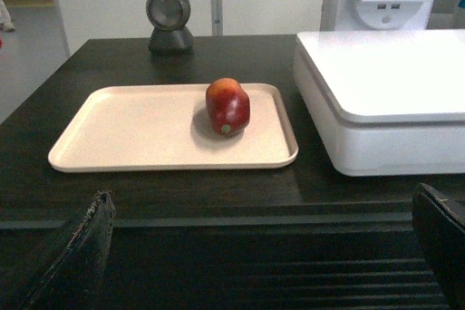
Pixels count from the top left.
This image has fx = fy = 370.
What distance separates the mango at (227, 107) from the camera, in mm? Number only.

461

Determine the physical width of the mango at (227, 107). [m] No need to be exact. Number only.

0.06

